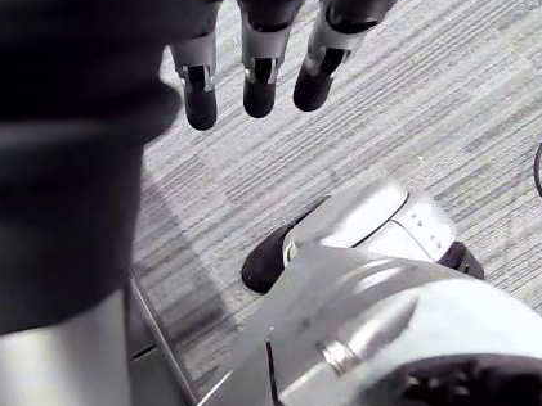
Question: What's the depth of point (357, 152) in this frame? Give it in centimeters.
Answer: 68.8

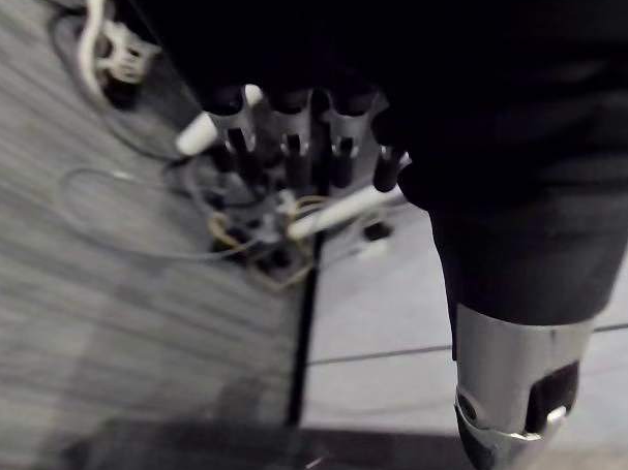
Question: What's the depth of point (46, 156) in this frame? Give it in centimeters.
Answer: 59.8

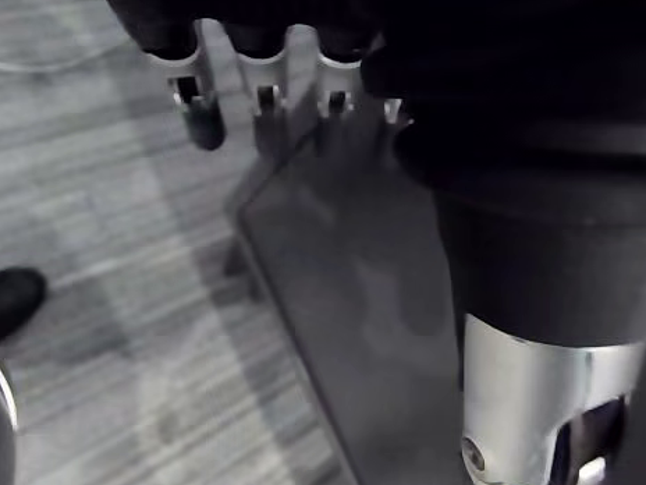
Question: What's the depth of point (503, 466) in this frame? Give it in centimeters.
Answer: 7.0

